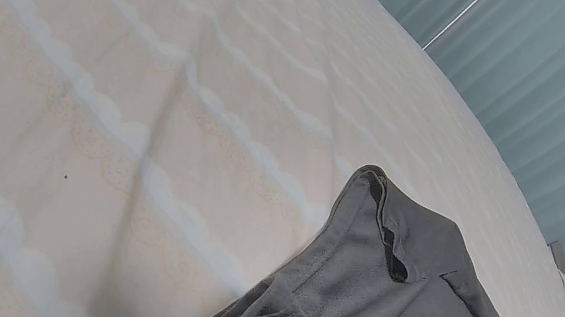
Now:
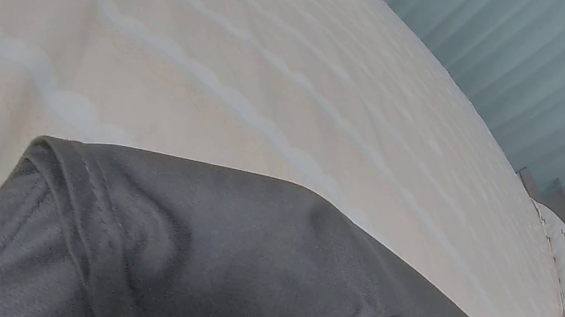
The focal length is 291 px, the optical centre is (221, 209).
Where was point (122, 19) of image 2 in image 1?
[344, 109]
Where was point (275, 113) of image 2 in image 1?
[414, 183]
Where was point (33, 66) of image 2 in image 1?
[323, 133]
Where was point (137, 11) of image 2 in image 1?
[347, 104]
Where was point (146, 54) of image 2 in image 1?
[361, 136]
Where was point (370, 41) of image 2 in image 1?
[446, 127]
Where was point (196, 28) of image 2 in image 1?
[373, 120]
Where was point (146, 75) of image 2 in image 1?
[365, 151]
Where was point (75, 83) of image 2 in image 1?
[342, 149]
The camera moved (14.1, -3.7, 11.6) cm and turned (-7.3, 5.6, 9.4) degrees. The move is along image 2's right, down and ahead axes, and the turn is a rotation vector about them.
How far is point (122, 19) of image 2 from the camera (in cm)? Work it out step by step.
Same point in image 1: (344, 109)
Lens distortion: too large to triangulate
Depth by eye ≈ 15.8 cm
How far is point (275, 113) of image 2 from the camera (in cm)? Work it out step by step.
Same point in image 1: (414, 183)
Lens distortion: too large to triangulate
Depth by eye ≈ 18.5 cm
